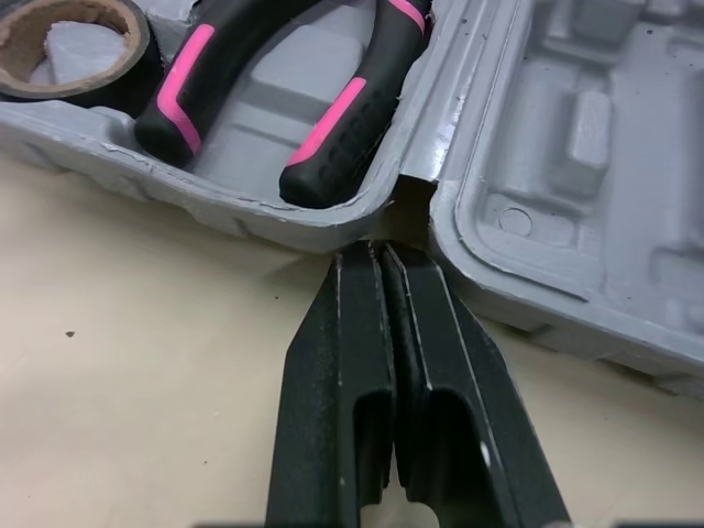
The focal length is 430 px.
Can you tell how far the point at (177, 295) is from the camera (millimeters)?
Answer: Approx. 95 mm.
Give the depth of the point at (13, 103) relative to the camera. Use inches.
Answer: Approx. 3.5 in.
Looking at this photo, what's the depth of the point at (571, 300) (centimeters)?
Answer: Approx. 7.3 cm.
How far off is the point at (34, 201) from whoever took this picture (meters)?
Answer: Approx. 0.102 m.
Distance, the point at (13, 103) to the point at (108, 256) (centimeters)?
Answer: Approx. 3.6 cm.
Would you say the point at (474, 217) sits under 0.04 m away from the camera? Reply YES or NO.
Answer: NO.
